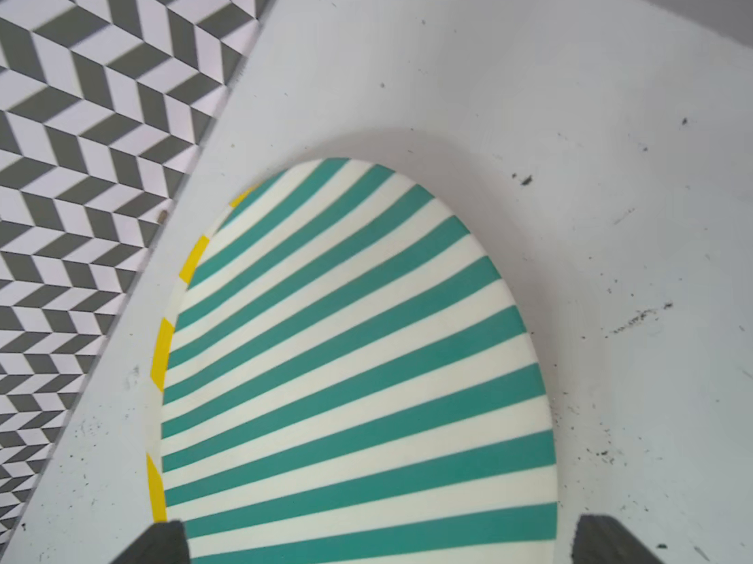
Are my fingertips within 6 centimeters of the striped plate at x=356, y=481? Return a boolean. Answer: false
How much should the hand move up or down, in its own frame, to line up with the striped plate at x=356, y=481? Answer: down: 8.6 centimeters
